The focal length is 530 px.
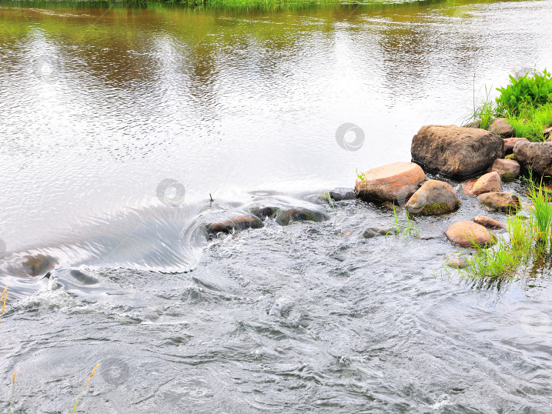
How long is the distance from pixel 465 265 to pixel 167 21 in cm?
1459

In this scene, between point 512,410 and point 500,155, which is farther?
point 500,155

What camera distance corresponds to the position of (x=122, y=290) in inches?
166

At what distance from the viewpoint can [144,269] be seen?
464cm

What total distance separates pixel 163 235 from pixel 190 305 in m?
1.45

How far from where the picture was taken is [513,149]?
657 cm

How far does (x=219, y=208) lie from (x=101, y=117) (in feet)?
11.2

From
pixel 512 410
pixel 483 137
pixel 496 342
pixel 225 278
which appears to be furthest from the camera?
pixel 483 137

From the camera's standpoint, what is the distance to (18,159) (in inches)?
262

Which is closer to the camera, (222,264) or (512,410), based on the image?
(512,410)

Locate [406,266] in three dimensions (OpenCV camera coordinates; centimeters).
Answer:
(111, 51, 452)

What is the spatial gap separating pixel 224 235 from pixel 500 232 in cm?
262

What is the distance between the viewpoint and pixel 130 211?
5.65 m

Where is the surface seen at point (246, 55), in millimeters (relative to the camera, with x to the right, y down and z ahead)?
(-661, -3415, 11969)

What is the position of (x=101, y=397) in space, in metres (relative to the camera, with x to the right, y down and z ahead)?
(-1.00, 1.09, 3.04)

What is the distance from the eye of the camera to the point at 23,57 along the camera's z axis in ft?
37.1

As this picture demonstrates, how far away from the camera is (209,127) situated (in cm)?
799

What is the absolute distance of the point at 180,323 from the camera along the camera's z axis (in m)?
3.72

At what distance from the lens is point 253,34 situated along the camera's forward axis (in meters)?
14.5

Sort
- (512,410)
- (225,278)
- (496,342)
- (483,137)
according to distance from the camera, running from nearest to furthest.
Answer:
(512,410), (496,342), (225,278), (483,137)

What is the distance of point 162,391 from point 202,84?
7.69 meters

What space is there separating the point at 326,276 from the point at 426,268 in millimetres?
863

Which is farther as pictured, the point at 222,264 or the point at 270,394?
the point at 222,264
